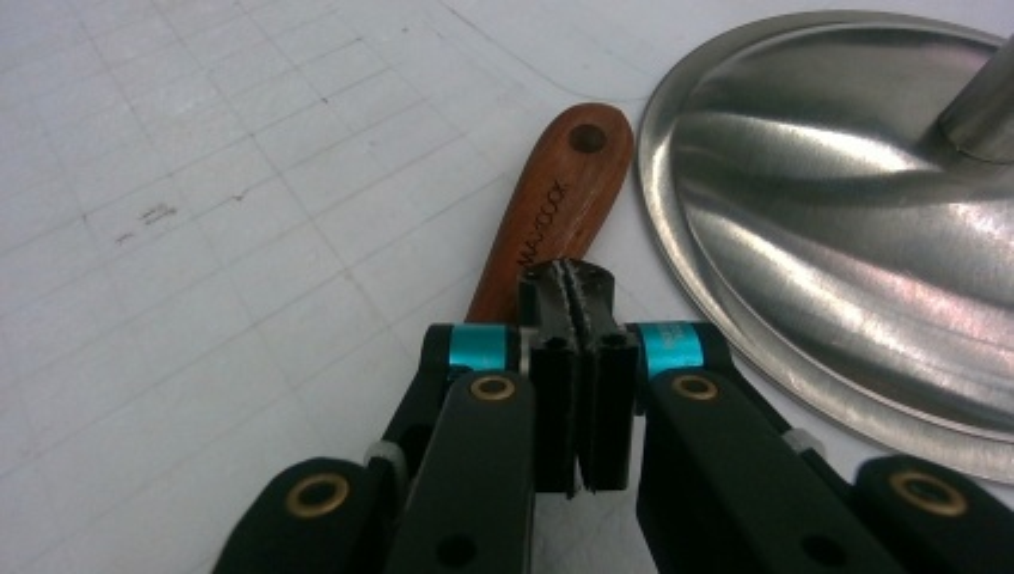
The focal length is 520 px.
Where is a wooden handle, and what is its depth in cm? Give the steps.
Pixel: (579, 161)
Edge pixels: (511, 201), (592, 237)
Apparent span = √((592 - 511)² + (237 - 201)²) = 89 px
Actual span ≈ 2.0 cm
Distance = focal length · actual span / apparent span = 520 · 2.0 / 89 = 11.7 cm
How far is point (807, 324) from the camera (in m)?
0.112
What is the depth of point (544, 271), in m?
0.093
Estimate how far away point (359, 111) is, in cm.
15.3
